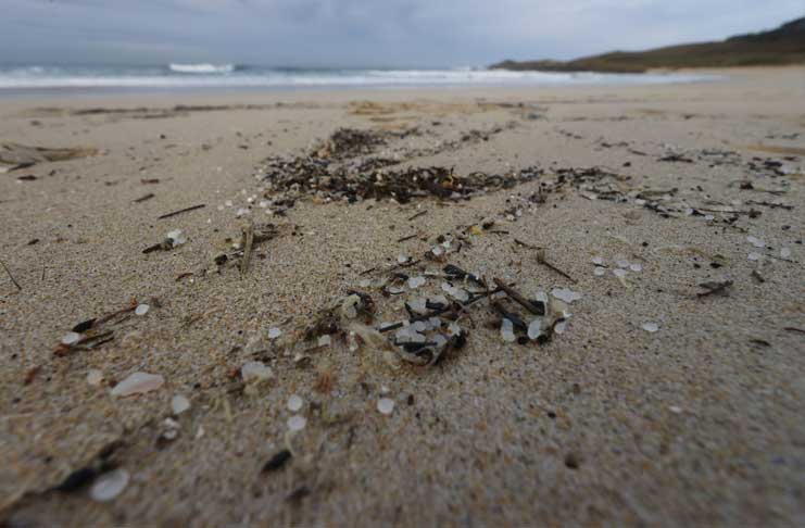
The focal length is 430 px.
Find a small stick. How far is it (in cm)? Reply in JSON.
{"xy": [441, 310], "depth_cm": 13.3}
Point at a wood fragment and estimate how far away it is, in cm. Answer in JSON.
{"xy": [519, 298], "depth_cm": 13.8}
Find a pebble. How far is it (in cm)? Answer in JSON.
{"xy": [138, 384], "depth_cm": 10.7}
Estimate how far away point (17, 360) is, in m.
0.112
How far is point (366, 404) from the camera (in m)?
0.106
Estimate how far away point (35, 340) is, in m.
0.119
